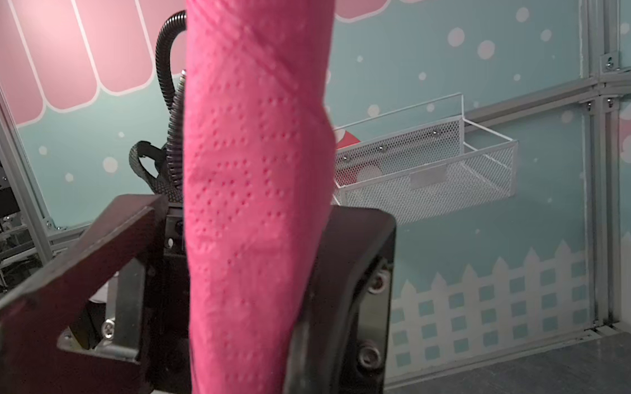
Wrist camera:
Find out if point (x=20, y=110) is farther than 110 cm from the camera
no

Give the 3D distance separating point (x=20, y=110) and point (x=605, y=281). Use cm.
113.3

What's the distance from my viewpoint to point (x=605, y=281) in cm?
85.3

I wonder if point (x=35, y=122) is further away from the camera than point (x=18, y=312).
yes

